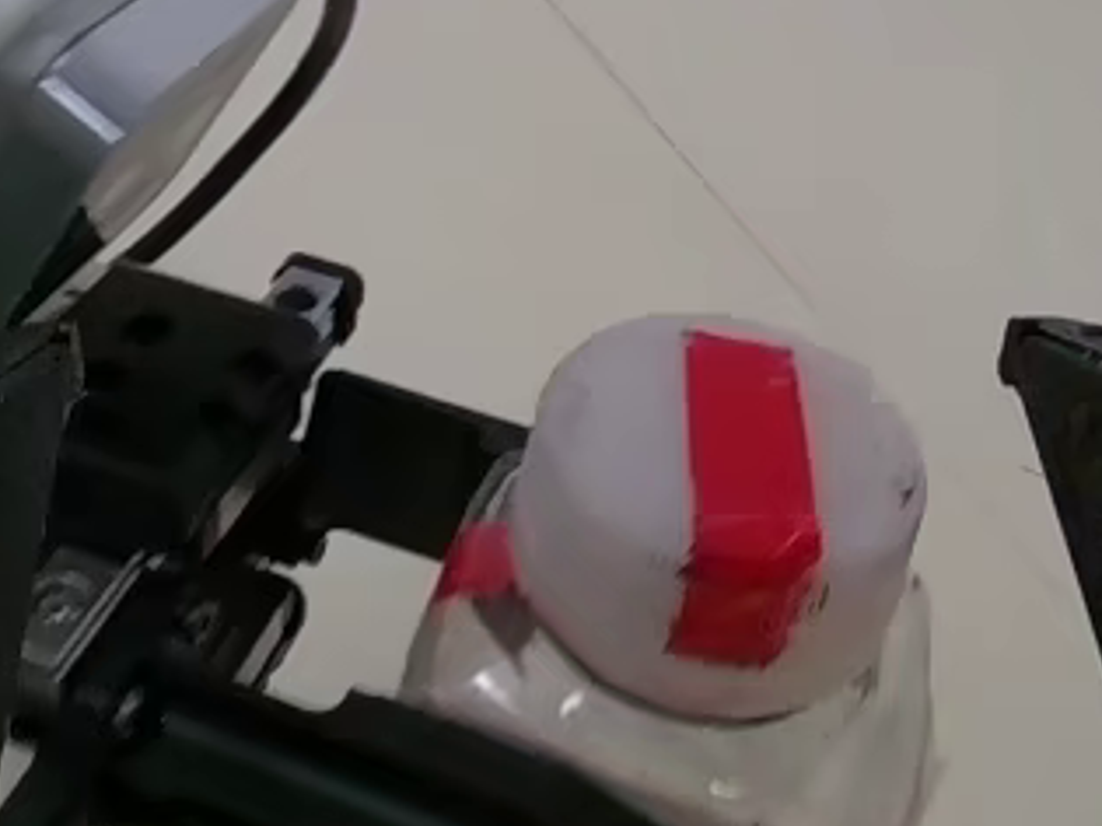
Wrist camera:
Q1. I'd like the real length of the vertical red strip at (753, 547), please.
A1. 3.1 cm

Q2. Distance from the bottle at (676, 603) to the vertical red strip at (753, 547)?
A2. 0.9 cm

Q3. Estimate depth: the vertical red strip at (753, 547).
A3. 12.0 cm

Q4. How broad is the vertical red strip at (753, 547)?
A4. 1.1 cm

